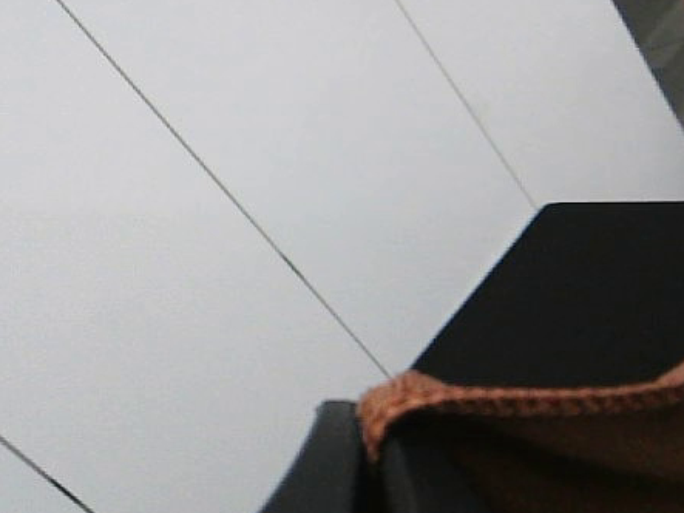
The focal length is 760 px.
For this image, determine the depth of the point at 124,142. Use centimeters. Answer in JSON.
Answer:
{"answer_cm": 79.3}
Estimate the distance from the camera to the point at 335,468. Use centimeters. Answer in JSON.
Answer:
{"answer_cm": 9.3}
Determine whether the point at 116,482 is located at a distance greater than 30 centimetres from the camera. Answer in JSON.
Answer:
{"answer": true}
From where this photo was taken, how far away is the point at 122,3? Use centimeters. Answer in JSON.
Answer:
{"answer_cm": 78.3}
Is the point at 243,144 in excess of 100 centimetres from the lens? Answer in JSON.
Answer:
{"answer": false}
What is the range offset of the point at 369,14 behind the point at 96,357? Use centimeters. Answer in JSON.
Answer:
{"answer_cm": 15.5}
How distant is the point at 96,357 from the point at 122,3? Use centimeters. Answer in JSON.
Answer:
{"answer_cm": 36.1}
